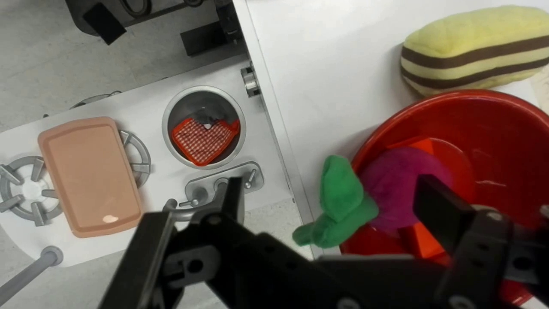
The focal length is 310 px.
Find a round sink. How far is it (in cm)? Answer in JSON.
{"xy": [165, 124], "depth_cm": 60.9}
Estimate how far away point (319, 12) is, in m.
0.225
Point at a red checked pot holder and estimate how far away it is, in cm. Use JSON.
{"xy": [203, 141], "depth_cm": 62.5}
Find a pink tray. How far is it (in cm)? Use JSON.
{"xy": [89, 176], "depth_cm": 60.0}
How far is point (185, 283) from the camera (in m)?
0.112
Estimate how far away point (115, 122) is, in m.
0.603
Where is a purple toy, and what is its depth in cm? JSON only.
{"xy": [397, 184], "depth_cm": 19.0}
